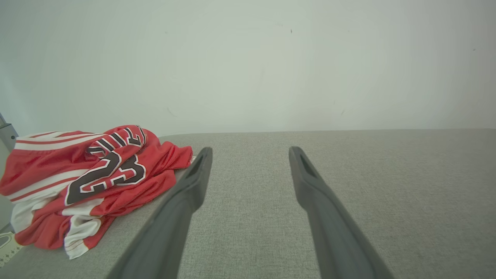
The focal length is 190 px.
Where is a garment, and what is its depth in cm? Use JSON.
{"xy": [81, 176], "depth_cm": 22.1}
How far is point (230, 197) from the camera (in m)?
0.275
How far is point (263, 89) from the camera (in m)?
0.592
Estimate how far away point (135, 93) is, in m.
0.605
